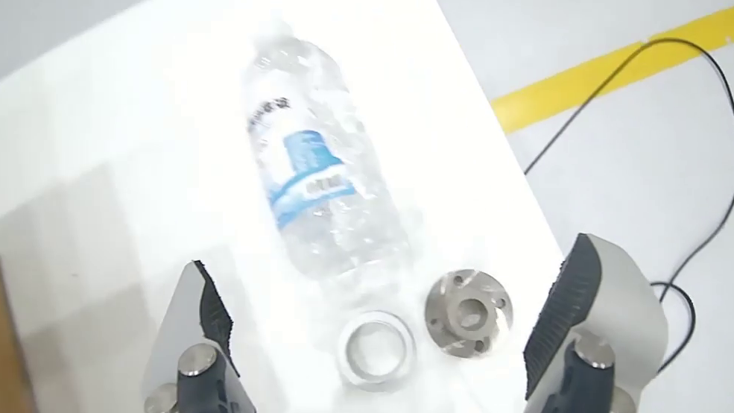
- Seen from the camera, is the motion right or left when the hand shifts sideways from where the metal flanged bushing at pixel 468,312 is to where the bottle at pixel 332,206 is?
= left
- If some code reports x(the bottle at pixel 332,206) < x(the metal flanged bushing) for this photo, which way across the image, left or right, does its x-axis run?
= right
